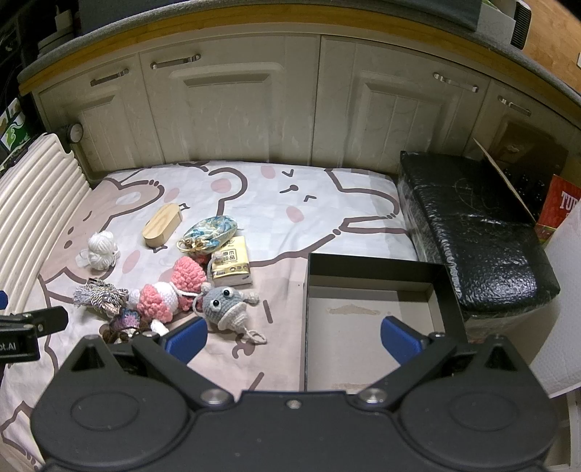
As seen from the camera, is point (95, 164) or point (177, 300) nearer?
point (177, 300)

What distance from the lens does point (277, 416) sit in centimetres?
4.9

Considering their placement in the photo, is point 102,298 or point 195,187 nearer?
point 102,298

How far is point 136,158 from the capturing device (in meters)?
0.557

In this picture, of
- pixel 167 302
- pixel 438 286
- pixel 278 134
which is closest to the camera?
pixel 167 302

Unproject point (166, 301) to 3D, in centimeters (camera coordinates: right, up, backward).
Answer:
(-16.5, -6.3, -31.1)

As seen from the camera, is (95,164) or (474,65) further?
(95,164)

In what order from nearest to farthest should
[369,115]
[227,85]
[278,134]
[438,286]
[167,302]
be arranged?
1. [167,302]
2. [438,286]
3. [227,85]
4. [369,115]
5. [278,134]

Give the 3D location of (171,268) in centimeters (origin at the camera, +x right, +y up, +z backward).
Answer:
(-19.3, -2.7, -39.0)

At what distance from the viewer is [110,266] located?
1.270 feet

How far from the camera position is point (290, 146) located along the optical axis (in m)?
0.541

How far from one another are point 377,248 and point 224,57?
0.437m

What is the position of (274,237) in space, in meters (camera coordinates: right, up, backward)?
(-0.035, 0.022, -0.439)

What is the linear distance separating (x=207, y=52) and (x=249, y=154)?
9.65 inches

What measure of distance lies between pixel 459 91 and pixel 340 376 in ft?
1.793

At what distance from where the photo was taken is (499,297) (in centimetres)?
29.7

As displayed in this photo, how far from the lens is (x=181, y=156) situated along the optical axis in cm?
56.1

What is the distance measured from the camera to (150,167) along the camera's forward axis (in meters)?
0.570

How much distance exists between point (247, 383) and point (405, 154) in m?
0.499

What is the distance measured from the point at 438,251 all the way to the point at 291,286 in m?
0.222

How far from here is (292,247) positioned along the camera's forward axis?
0.427 m

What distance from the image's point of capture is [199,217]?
0.467m

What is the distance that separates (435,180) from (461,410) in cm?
48.1
